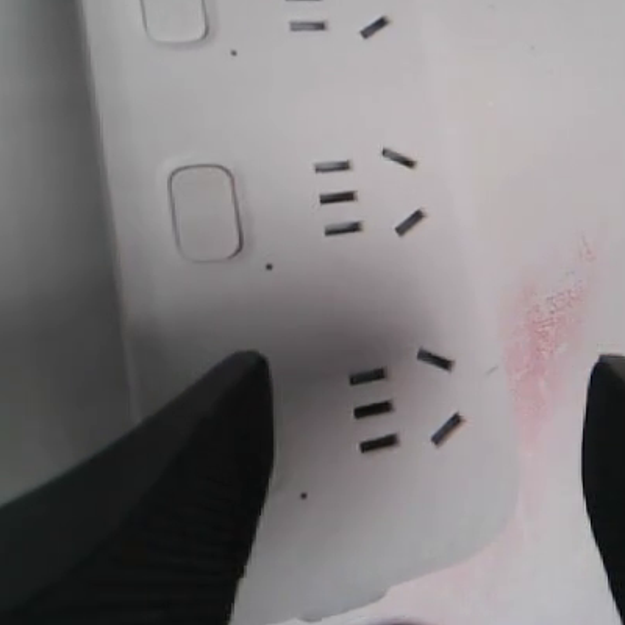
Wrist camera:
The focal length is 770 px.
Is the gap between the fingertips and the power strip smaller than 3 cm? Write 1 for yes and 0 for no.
0
